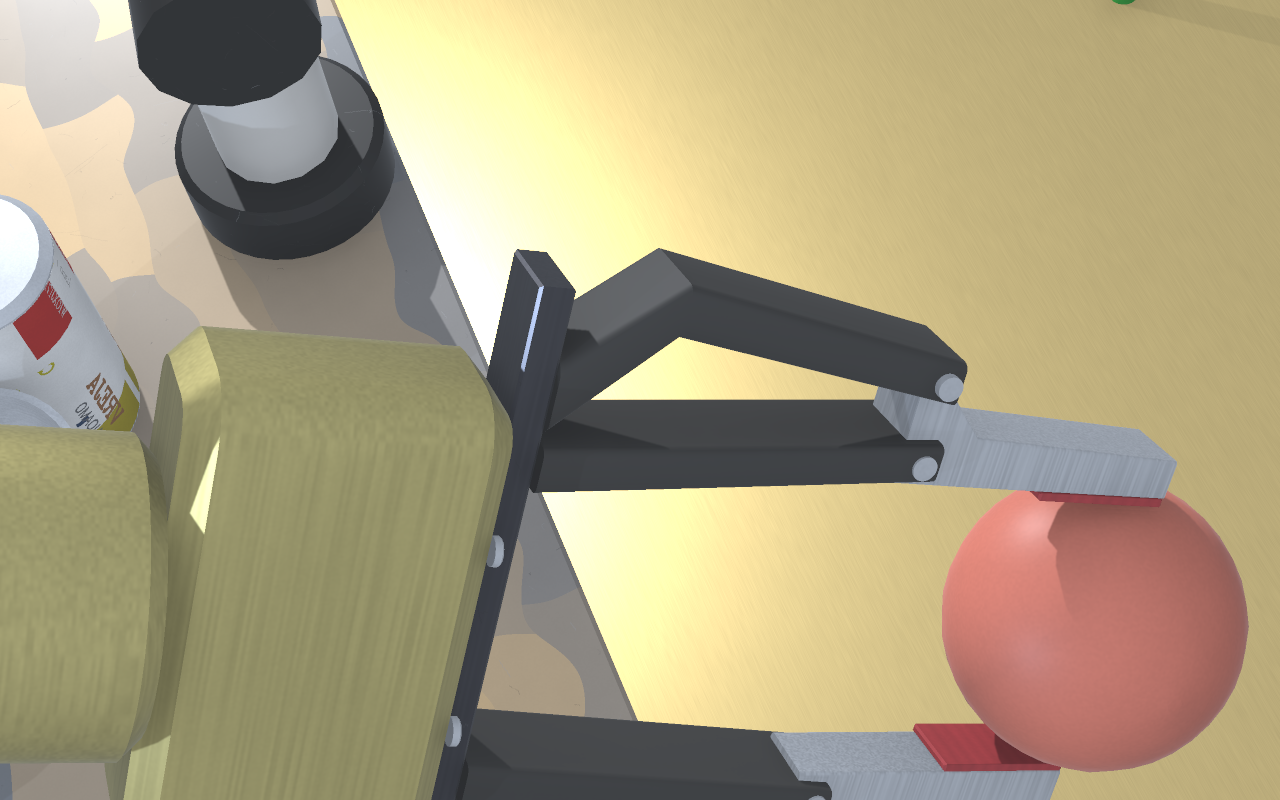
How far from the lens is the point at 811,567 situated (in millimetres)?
1616

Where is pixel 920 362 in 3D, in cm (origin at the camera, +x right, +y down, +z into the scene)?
(4.6, -0.6, 32.7)

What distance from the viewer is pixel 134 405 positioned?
0.840 meters

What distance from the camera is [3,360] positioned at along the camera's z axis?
75.0 centimetres

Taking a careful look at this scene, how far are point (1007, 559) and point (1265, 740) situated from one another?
4.110 feet

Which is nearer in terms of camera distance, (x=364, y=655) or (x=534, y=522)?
(x=364, y=655)

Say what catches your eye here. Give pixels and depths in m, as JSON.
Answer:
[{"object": "ball", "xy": [1094, 628], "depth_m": 0.351}]

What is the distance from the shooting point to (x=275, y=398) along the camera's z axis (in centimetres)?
28.7

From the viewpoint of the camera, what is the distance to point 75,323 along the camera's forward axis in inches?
30.41

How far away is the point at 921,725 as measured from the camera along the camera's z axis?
38.4 centimetres

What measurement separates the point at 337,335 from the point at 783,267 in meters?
0.934

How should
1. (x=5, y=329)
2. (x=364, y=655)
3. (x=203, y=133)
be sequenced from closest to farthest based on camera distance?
1. (x=364, y=655)
2. (x=5, y=329)
3. (x=203, y=133)

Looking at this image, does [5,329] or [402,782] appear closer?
[402,782]

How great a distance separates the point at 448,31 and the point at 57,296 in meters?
1.196

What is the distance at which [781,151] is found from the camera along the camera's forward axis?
181.5 cm

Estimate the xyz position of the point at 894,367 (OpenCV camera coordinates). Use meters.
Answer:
(0.042, -0.005, 0.325)

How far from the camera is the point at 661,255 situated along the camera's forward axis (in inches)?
12.49

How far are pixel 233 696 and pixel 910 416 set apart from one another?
0.393 ft
